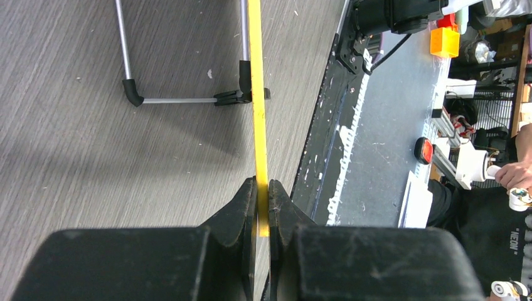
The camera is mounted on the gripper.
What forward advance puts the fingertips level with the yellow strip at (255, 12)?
That'd be 51 mm.
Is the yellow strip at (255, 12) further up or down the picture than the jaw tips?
In the picture, the yellow strip at (255, 12) appears further up.
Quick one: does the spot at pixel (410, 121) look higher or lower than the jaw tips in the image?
In the image, the spot at pixel (410, 121) appears higher than the jaw tips.
